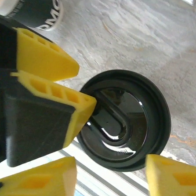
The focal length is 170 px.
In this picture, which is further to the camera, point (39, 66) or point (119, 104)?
point (39, 66)

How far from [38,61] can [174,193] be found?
145 millimetres

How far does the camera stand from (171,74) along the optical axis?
0.743ft

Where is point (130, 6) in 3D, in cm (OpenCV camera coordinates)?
(4.7, -13.3, 24.6)

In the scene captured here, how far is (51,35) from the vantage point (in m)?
0.311

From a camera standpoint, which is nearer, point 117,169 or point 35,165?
point 117,169

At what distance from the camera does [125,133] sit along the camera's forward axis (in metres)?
0.132

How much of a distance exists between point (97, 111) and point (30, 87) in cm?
6.1

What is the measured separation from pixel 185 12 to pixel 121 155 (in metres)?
0.201

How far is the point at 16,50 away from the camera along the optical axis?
14.6cm

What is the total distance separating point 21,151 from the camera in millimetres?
105

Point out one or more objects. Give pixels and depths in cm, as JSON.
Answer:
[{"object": "dark cup", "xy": [33, 11], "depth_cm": 24.2}]

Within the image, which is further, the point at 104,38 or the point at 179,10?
the point at 104,38

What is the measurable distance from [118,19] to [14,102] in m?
0.221

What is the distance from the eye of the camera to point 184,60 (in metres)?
0.218

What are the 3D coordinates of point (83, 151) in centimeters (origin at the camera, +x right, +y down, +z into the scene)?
(-2.5, 9.2, 29.6)

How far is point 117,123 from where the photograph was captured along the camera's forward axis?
0.436 ft

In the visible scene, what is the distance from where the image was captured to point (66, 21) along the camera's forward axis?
0.296 meters
